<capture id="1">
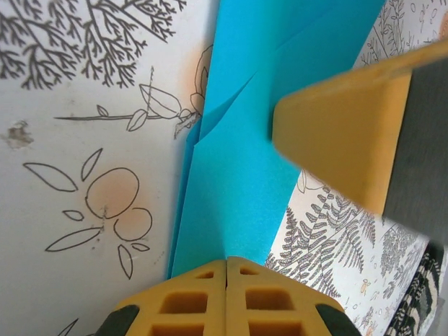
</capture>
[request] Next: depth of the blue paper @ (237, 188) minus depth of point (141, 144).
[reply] about 2.2 cm
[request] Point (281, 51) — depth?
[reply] about 8.9 cm
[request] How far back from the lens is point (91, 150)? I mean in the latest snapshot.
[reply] about 5.9 cm
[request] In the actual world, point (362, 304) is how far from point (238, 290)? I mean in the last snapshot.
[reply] about 18.3 cm
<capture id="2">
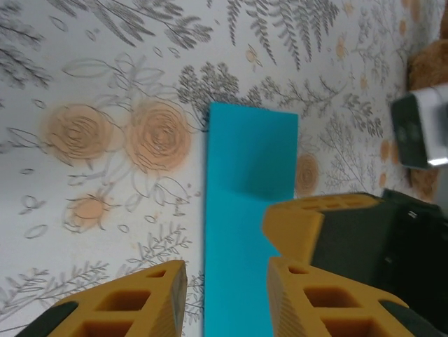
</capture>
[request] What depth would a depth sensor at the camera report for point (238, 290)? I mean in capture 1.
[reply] about 7.0 cm
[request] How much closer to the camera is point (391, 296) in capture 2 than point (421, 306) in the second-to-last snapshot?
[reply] 25.0 cm
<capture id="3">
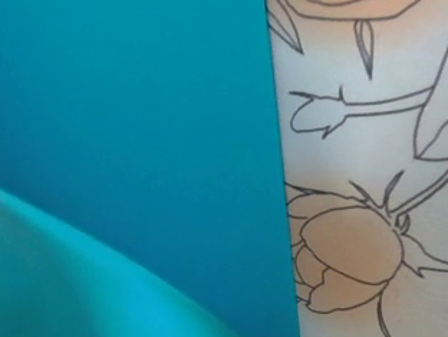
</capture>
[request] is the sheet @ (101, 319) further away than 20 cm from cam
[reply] no
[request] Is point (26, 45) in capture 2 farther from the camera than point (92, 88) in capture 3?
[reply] yes
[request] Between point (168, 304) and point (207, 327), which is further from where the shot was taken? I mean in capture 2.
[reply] point (207, 327)
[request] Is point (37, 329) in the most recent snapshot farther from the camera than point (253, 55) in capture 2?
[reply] no
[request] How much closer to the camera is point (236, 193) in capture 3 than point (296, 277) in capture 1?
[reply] 5.6 cm
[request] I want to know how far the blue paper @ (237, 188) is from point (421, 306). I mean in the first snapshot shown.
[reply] about 34.4 cm
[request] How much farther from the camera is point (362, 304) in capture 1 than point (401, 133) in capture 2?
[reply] 4.6 cm
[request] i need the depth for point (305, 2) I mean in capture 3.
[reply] about 6.5 cm
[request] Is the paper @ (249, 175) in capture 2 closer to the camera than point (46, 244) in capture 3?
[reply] no
